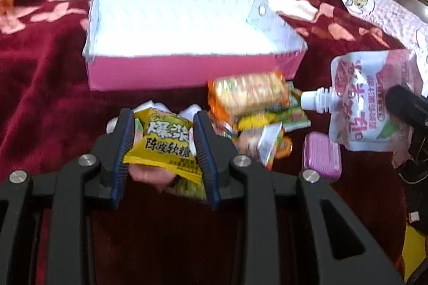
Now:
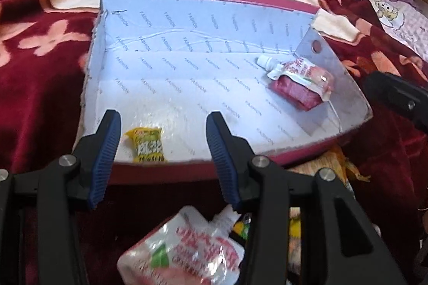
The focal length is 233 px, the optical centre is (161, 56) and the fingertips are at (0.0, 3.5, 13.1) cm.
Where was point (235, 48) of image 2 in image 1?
[196, 15]
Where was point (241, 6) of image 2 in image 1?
out of view
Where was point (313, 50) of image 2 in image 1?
[259, 14]
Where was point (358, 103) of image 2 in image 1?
[297, 43]
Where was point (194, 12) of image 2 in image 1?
out of view
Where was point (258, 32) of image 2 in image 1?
[213, 2]
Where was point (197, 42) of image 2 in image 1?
[166, 10]
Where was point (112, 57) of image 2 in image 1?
[103, 24]
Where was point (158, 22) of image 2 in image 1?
out of view
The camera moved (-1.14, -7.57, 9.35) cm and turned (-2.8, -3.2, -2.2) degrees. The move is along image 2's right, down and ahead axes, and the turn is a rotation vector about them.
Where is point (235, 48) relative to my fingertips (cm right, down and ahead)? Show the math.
Match in image 1: (196, 15)
Lens distortion: small
With the camera's turn undone = (196, 15) rotated by (2.8, 3.2, 2.2) degrees = (212, 4)
Shift in y = 4 - 48 = -44 px
Pixels from centre = 4 - 56 = -52 px
Depth = (focal length × move down - pixels from centre × move ahead) / shift = (233 × (-7.57) - (-52) × 9.35) / (-44) = (-1763.81 - (-486.2)) / (-44) = -1277.61 / (-44) = 29.0 cm
Right of the camera ≈ 9.6 cm
Down from the camera ≈ -1.1 cm
From the fingertips = (right, down, depth) - fingertips = (9.6, -1.1, 29.0) - (0.0, 3.5, 13.1) = (9.6, -4.6, 15.9) cm
Between the fingers? no
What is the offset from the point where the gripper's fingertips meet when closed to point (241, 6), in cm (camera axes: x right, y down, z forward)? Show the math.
Match in image 1: out of view, so can't triangulate
Depth by eye ≈ 25.0 cm
Right of the camera ≈ 9.2 cm
Down from the camera ≈ -5.8 cm
From the fingertips = (right, down, depth) - fingertips = (9.2, -5.8, 25.0) - (0.0, 3.5, 13.1) = (9.2, -9.3, 11.9) cm
Between the fingers? no
